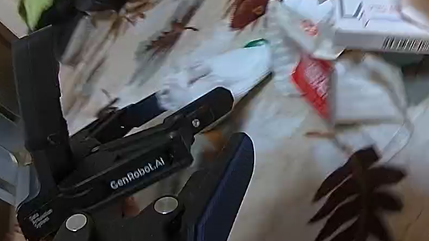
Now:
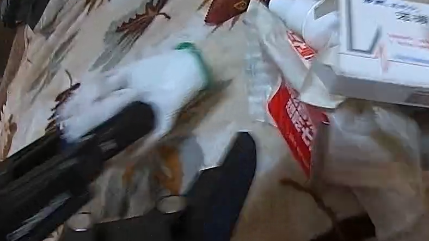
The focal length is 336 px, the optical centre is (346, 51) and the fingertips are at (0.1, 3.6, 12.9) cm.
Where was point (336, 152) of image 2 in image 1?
[342, 93]
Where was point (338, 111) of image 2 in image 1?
[340, 61]
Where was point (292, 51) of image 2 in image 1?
[304, 33]
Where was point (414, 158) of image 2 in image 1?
[398, 92]
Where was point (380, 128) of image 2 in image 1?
[371, 71]
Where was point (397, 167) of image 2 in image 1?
[387, 99]
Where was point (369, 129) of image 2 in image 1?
[364, 73]
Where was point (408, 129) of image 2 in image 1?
[393, 72]
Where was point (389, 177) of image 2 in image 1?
[383, 107]
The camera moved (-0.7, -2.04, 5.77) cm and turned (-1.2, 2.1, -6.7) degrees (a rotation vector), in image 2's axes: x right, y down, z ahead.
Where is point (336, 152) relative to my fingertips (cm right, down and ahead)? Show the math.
Same point in image 1: (342, 93)
Lens distortion: small
Corrected for the turn = (342, 93) rotated by (1.2, -2.1, 6.7) degrees = (325, 84)
Parallax in y = 84 - 152 = -68 px
Pixels from centre = 84 - 51 = 33 px
Depth = (focal length * move down - pixels from centre * move ahead) / parallax = (336 * (-2.04) - 33 * 5.77) / (-68) = (-685.44 - 190.41) / (-68) = -875.85 / (-68) = 12.9 cm
Right of the camera = (x - centre x) * depth / focal length = (336 - 346) * 12.9 / 336 = -0.4 cm
Down from the camera = (y - centre y) * depth / focal length = (152 - 51) * 12.9 / 336 = 3.9 cm
Offset = (right, down, depth) - fingertips = (-0.4, 3.9, 12.9) - (0.1, 3.6, 12.9) = (-0.5, 0.3, 0.0) cm
Would the fingertips close on that exact spot? yes
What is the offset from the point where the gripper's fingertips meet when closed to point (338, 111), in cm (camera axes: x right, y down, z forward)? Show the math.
Same point in image 1: (340, 61)
Lens distortion: small
Corrected for the turn = (340, 61) rotated by (1.2, -2.1, 6.7) degrees = (327, 52)
Parallax in y = 52 - 111 = -59 px
Pixels from centre = 52 - 51 = 1 px
Depth = (focal length * move down - pixels from centre * move ahead) / parallax = (336 * (-2.04) - 1 * 5.77) / (-59) = (-685.44 - 5.77) / (-59) = -691.21 / (-59) = 11.7 cm
Right of the camera = (x - centre x) * depth / focal length = (338 - 346) * 11.7 / 336 = -0.3 cm
Down from the camera = (y - centre y) * depth / focal length = (111 - 51) * 11.7 / 336 = 2.1 cm
Offset = (right, down, depth) - fingertips = (-0.3, 2.1, 11.7) - (0.1, 3.6, 12.9) = (-0.4, -1.5, -1.2) cm
Would the fingertips close on that exact spot? no
